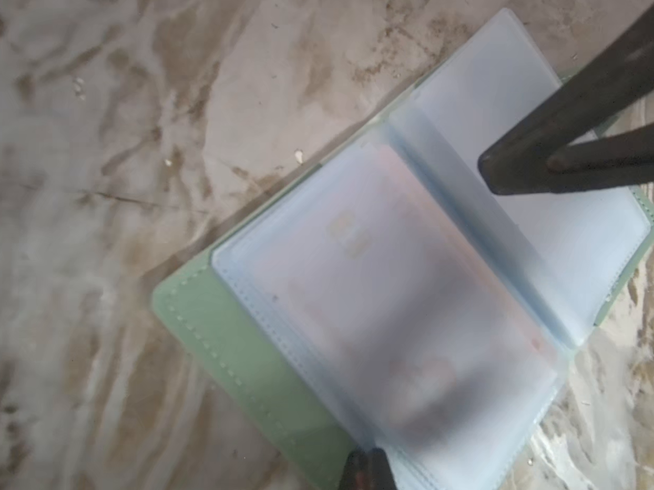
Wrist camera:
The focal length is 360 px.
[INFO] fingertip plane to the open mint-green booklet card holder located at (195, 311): 0.6 inches
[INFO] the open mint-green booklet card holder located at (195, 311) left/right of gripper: left
